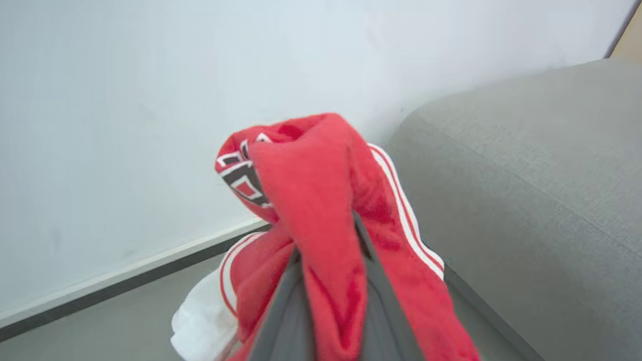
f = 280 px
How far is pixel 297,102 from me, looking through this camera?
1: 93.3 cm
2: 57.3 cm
2: 57.3 cm
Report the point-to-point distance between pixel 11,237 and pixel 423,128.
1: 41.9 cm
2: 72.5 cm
2: 72.5 cm
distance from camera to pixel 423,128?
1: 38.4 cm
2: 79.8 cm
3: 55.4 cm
3: 55.4 cm
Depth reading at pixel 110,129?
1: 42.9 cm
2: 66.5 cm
1: 42.9 cm
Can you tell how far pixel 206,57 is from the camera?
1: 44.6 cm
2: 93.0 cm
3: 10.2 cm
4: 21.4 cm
1: 44.6 cm
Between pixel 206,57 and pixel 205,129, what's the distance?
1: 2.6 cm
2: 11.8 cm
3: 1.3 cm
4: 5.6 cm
2: 11.8 cm
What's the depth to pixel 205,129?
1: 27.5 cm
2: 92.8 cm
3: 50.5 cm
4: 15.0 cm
3: 50.5 cm
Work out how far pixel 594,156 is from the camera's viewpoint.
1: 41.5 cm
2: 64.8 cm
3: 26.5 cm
1: 41.5 cm
